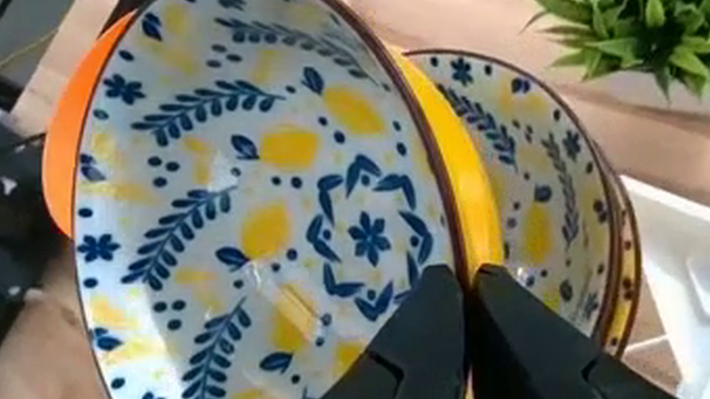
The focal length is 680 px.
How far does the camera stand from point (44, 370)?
604 millimetres

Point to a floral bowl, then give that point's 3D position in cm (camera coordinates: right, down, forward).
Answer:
(245, 207), at (-2.8, 0.2, 17.7)

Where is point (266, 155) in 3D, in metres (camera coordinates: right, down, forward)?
(-0.022, -0.011, 0.173)

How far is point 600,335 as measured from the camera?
0.525 ft

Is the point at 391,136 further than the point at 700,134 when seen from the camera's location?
No

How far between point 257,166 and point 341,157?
24 millimetres

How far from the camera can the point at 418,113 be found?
111 millimetres

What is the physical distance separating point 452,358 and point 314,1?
3.28 inches

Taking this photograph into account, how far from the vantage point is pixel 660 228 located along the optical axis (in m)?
0.224

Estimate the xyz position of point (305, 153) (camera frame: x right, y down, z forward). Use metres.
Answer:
(-0.012, -0.011, 0.169)

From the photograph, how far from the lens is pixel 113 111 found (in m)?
0.171

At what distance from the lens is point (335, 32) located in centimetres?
14.0

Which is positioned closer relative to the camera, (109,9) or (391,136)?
(391,136)

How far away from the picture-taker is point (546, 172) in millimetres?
192

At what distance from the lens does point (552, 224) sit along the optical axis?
0.196 metres

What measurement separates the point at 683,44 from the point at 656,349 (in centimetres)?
14.1

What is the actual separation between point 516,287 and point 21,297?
2.076ft

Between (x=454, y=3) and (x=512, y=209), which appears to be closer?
(x=512, y=209)
